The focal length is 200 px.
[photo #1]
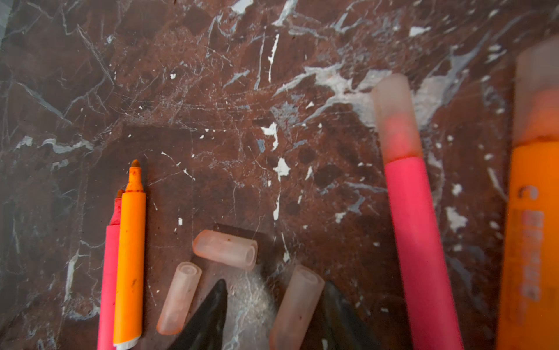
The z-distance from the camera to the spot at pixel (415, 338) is 7.6 centimeters.
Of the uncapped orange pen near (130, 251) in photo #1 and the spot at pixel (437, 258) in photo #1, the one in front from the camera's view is the spot at pixel (437, 258) in photo #1.
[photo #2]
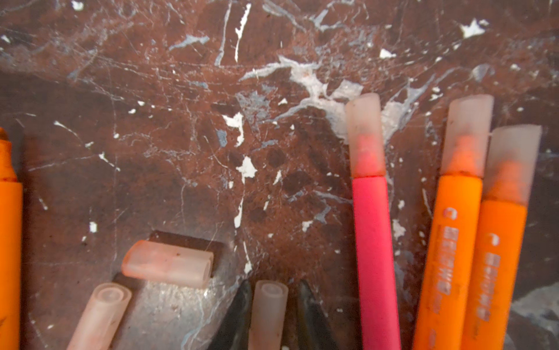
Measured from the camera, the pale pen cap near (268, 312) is 8.9 centimeters away.
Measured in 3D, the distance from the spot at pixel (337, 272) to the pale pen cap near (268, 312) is 3.7 centimeters.
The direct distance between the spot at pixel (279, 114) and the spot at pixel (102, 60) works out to 9.9 centimeters.
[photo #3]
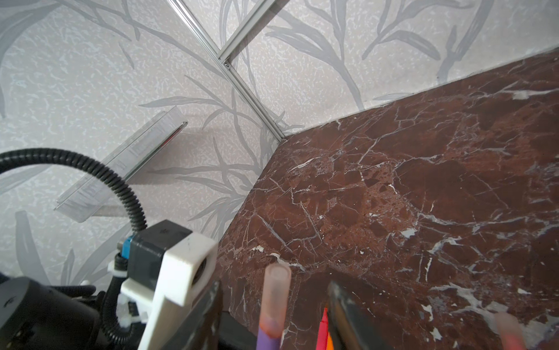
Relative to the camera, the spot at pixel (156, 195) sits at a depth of 63.1 centimeters.
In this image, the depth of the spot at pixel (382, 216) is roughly 35.4 centimeters.
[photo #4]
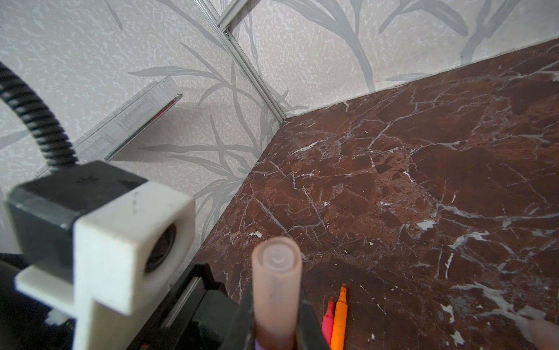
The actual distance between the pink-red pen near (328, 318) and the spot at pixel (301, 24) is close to 66.4 centimeters.
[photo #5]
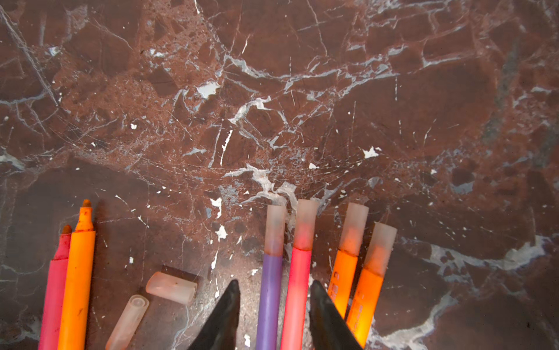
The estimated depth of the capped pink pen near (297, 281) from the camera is 14.7 centimeters.
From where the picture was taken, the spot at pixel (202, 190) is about 17.4 centimeters away.
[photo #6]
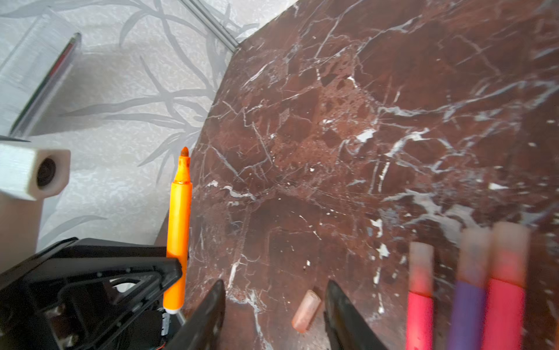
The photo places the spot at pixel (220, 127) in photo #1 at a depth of 13.9 centimeters.
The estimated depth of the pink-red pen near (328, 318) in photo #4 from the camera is 27.1 centimeters.
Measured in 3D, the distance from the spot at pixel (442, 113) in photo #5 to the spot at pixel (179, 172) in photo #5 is 23.4 centimeters.
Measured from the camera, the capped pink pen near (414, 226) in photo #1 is 7.8 centimeters away.
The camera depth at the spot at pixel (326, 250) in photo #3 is 38.4 centimeters.
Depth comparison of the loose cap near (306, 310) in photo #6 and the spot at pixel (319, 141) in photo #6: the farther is the spot at pixel (319, 141) in photo #6.
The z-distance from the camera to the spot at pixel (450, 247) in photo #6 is 15.5 centimeters.
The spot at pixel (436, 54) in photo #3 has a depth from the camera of 45.6 centimeters.
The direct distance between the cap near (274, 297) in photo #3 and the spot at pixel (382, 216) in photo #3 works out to 31.4 centimeters.
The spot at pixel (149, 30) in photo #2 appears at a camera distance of 10.8 centimeters.
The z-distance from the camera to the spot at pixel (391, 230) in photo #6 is 18.6 centimeters.
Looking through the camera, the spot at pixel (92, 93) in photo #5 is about 19.5 centimeters away.
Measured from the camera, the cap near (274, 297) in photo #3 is 11.1 centimeters away.
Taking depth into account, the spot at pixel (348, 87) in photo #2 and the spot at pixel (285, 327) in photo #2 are 11.9 centimeters apart.
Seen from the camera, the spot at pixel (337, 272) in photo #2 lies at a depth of 9.8 centimeters.
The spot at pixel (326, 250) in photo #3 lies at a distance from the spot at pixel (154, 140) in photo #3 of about 50.6 centimeters.
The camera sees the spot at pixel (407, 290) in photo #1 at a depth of 7.9 centimeters.
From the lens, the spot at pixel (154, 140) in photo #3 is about 53.3 centimeters away.
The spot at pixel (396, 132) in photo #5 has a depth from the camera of 16.8 centimeters.
